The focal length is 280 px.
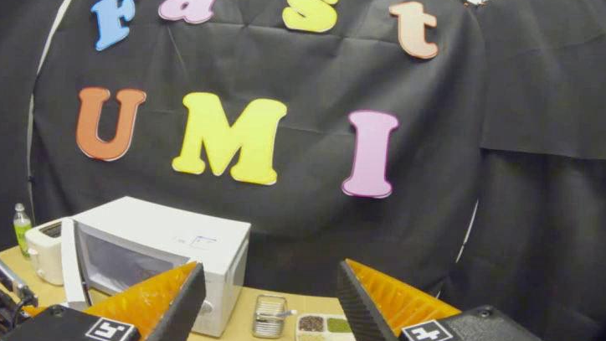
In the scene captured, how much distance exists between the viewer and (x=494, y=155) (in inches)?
30.09

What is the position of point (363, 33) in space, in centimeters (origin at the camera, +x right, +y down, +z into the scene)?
(23.2, -53.9, 81.2)

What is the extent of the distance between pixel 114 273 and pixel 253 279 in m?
0.49

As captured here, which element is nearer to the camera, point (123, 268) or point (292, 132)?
point (123, 268)

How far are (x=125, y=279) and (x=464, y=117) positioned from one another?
123.5 cm

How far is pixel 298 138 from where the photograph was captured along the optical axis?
854 mm

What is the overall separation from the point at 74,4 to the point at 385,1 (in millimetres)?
1391

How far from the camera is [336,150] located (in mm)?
857

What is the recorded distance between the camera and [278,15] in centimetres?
79.9

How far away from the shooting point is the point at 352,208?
2.855ft

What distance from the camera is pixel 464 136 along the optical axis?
83.2 cm

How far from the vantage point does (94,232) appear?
0.46m

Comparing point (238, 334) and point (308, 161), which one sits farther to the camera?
point (308, 161)

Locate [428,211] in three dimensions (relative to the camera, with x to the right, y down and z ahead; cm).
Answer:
(45.2, 16.5, 86.5)

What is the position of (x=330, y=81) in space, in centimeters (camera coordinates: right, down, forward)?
(9.7, -33.0, 83.3)

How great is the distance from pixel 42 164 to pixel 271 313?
1075mm

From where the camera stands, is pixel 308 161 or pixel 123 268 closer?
pixel 123 268

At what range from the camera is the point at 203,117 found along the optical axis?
82.8 cm

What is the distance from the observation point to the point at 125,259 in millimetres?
571

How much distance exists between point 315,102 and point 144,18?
2.456 ft

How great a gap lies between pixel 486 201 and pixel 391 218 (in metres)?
0.37
